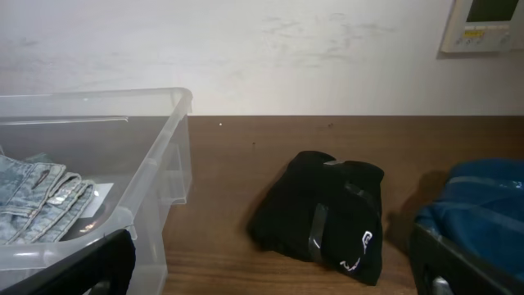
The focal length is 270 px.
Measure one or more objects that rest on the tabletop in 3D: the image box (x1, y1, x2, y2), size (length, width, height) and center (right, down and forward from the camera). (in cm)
1. black folded clothing: [248, 152, 384, 285], [16.1, 13.5, 5.7], [7.7, 6.8, 32.6] cm

